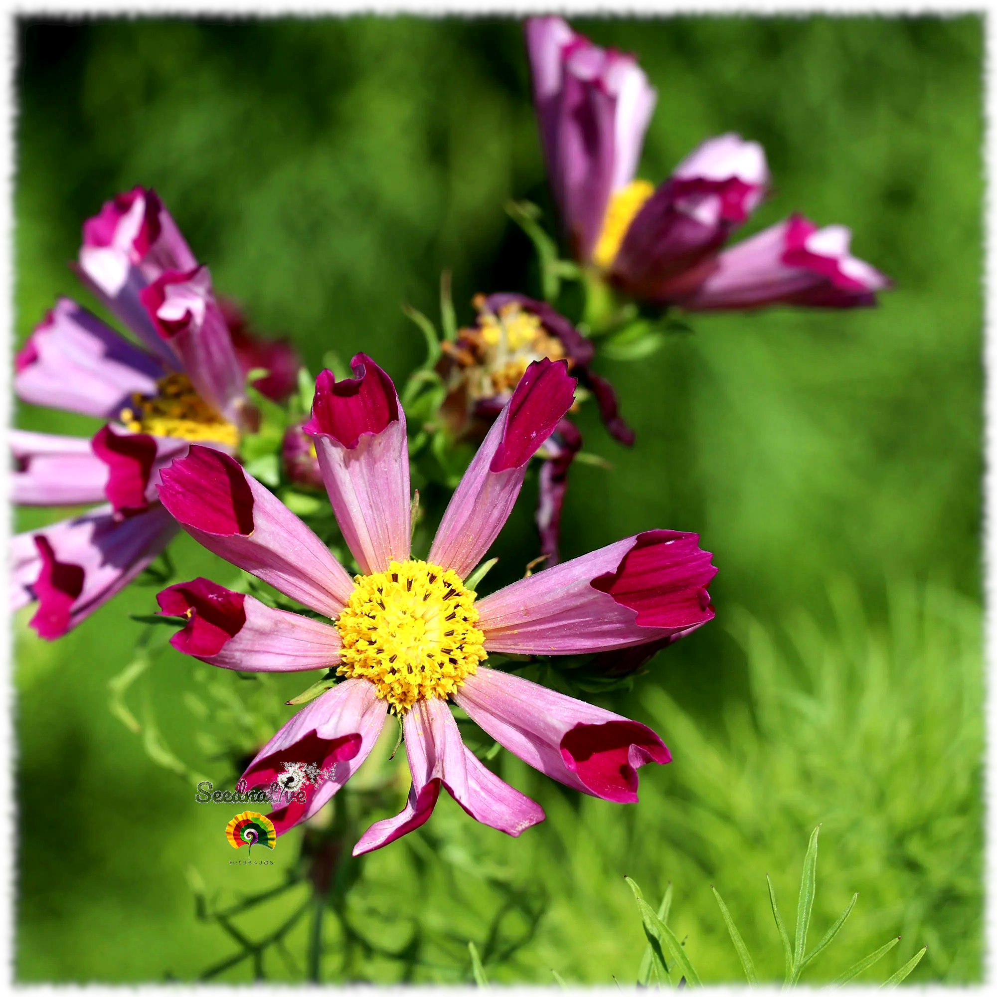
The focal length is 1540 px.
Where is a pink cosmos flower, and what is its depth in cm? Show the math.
Pixel: (425, 609)
Endpoints: (162, 501), (669, 756)
Size in pixels = √((669 - 162)² + (756 - 501)²) = 568 px
Actual size ≈ 6.3 cm
Depth = focal length × actual size / size in pixels = 1540 × 6.3 / 568 = 17.1 cm
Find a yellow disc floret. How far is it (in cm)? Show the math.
Pixel: (410, 632)
Endpoints: (342, 612), (485, 654)
Size in pixels = √((485 - 342)² + (654 - 612)²) = 149 px
Actual size ≈ 1.7 cm
Depth = focal length × actual size / size in pixels = 1540 × 1.7 / 149 = 17.6 cm
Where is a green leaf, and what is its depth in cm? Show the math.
Pixel: (804, 904)
Endpoints: (794, 982), (818, 824)
Size in pixels = √((818 - 794)² + (982 - 824)²) = 160 px
Actual size ≈ 1.8 cm
Depth = focal length × actual size / size in pixels = 1540 × 1.8 / 160 = 17.3 cm
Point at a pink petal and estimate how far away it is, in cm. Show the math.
Pixel: (604, 599)
Endpoints: (482, 629), (716, 569)
Size in pixels = √((716 - 482)² + (629 - 569)²) = 242 px
Actual size ≈ 2.7 cm
Depth = focal length × actual size / size in pixels = 1540 × 2.7 / 242 = 17.2 cm
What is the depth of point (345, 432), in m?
0.172
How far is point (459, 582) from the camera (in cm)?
17.8
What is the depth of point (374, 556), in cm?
17.8
